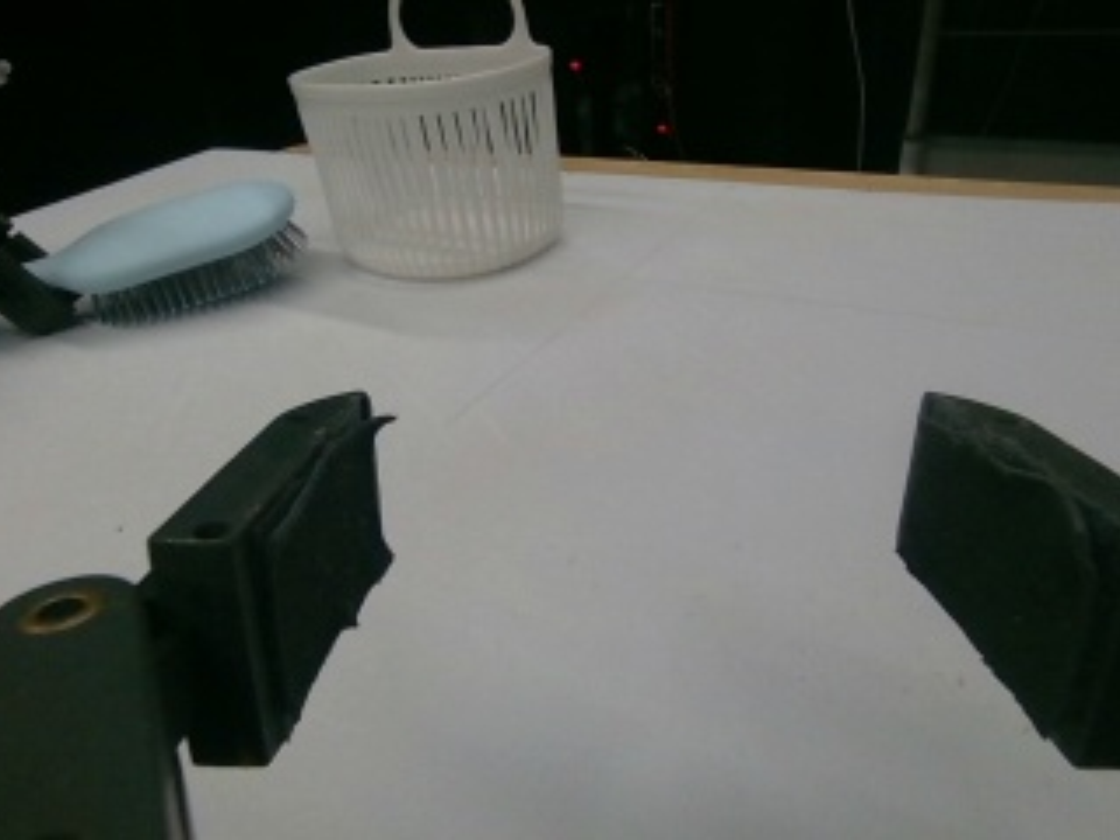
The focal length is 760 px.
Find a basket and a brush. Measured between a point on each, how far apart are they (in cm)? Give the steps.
Basket: at (435, 148), depth ~ 33.8 cm
Brush: at (173, 246), depth ~ 35.5 cm
Offset in the image plane ~ 13.3 cm
Depth offset = 35.5 - 33.8 = 1.7 cm
Total distance = sqrt(offset in the image plane**2 + depth offset**2) = sqrt(13.3**2 + 1.7**2) = 13.4 cm
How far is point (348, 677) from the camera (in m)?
0.18
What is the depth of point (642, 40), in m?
1.81
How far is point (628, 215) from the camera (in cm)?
43.7
